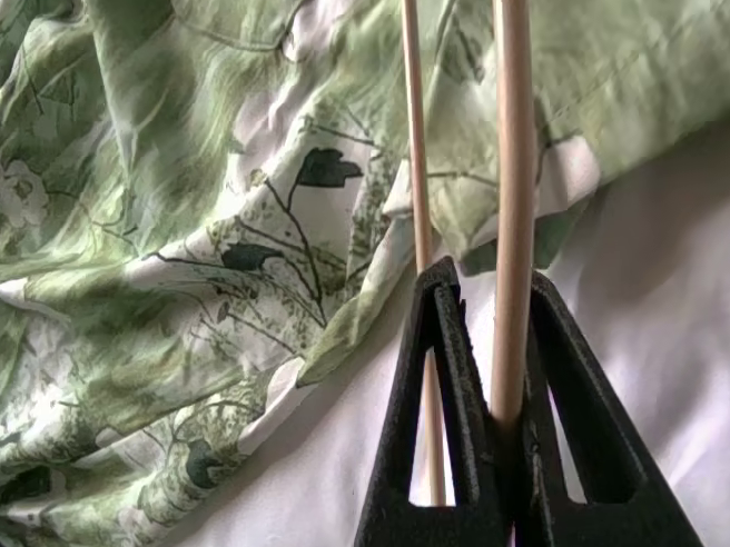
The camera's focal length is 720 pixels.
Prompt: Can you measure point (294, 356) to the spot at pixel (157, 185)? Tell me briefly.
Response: Just about 10.1 cm.

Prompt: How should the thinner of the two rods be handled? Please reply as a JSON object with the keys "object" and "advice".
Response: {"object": "thinner rod", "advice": "Grip it gently and avoid bending it."}

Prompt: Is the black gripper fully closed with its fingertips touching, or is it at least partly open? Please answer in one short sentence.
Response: The gripper is at least partly open, as its fingertips are apart.

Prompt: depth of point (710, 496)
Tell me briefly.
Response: Looks like 16.6 cm.

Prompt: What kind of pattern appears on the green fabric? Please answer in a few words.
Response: Leaves, branches and flowers

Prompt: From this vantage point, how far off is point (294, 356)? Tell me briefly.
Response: 27.5 cm from the camera.

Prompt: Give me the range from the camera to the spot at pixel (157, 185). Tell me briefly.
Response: Maybe 31.6 cm.

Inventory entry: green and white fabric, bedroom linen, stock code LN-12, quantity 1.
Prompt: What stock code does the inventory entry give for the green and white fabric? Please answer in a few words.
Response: LN-12

